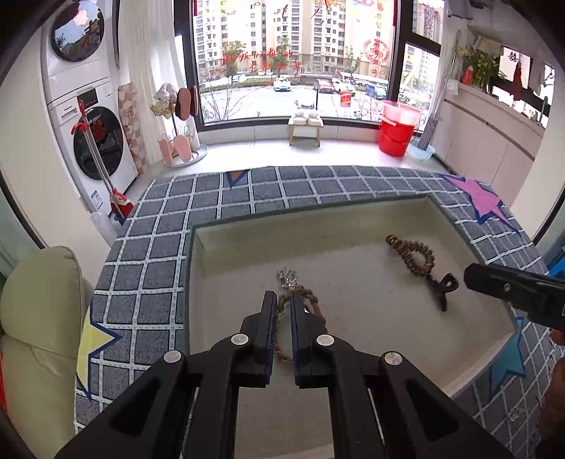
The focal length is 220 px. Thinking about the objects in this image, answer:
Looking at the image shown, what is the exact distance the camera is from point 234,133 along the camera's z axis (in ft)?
5.536

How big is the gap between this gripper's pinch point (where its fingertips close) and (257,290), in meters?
0.062

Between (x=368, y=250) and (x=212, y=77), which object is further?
(x=212, y=77)

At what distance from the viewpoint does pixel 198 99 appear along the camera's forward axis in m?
1.413

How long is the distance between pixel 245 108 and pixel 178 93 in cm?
67.3

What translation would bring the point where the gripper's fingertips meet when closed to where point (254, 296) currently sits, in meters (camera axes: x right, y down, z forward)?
(-0.026, 0.013, 0.053)

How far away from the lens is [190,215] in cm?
25.8

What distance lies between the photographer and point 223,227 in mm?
205

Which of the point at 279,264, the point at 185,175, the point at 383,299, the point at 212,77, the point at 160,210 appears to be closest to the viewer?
the point at 383,299

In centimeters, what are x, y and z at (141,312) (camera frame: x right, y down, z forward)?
(-13.7, 6.8, 16.8)

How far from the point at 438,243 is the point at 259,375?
26.2 cm

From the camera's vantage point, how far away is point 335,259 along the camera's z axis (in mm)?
209

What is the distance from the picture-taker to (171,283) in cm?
19.2

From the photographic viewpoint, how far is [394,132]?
145.1cm

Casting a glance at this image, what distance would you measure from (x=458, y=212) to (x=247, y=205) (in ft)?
1.082

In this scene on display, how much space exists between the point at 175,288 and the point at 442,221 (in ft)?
1.024

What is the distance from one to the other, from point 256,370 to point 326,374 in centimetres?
2.4

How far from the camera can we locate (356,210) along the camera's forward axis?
22.6cm

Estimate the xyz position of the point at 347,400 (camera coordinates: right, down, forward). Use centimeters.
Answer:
(1.7, 4.3, 4.6)

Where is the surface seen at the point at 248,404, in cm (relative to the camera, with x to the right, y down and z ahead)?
(-2.6, 11.6, 12.2)

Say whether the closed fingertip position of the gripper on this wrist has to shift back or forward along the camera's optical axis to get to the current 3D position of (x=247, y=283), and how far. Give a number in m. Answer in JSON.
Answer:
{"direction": "forward", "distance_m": 0.061}

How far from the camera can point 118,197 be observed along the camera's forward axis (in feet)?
2.857

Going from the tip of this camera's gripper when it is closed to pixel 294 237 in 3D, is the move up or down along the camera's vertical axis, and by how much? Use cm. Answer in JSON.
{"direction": "up", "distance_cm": 3.9}

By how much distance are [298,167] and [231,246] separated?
0.588 ft

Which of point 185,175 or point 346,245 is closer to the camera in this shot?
point 346,245

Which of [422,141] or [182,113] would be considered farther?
[422,141]

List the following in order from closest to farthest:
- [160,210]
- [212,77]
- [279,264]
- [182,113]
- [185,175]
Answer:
[279,264]
[160,210]
[185,175]
[182,113]
[212,77]
